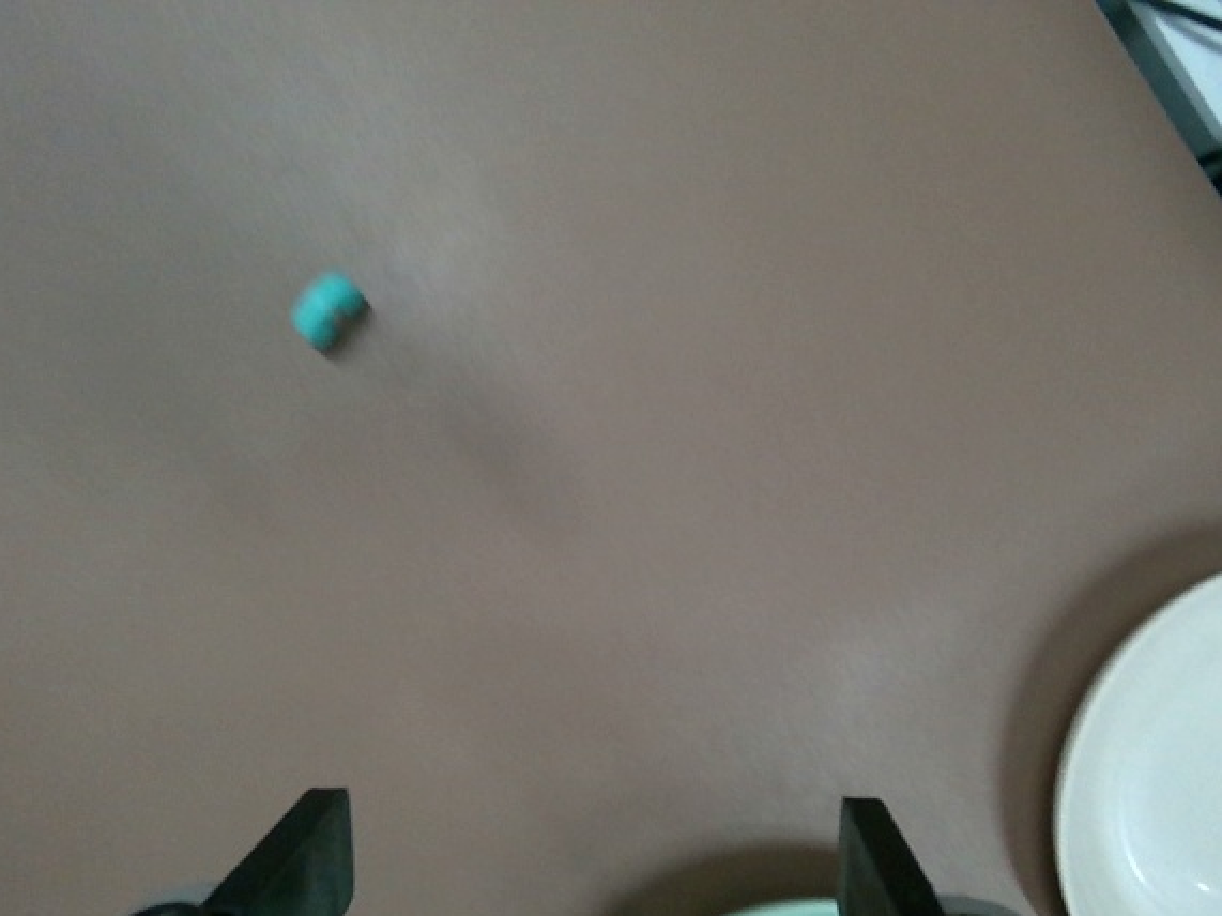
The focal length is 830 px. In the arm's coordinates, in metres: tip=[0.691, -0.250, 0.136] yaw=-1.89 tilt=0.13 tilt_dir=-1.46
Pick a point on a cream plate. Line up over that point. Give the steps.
Cream plate: at (1220, 795)
Where the gripper would land: (576, 682)
Gap right in the picture ~ 0.253 m
Gap up in the picture ~ -0.055 m
Picture right, in the arm's axes = (cos(yaw), sin(yaw)) = (cos(-1.89), sin(-1.89)) = (-0.314, -0.949)
Picture up, in the arm's axes = (-sin(yaw), cos(yaw)) = (0.949, -0.314)
Move = gap right * picture right + gap up * picture up = 0.253 * (-0.314, -0.949) + (-0.055) * (0.949, -0.314) = (-0.132, -0.223) m
Target = tip + move = (0.691, -0.250) + (-0.132, -0.223) = (0.559, -0.473) m
Distance to move = sqrt((-0.132)**2 + (-0.223)**2) = 0.259 m
Lined up already (within 0.02 m)? 0.259 >= 0.02, so no
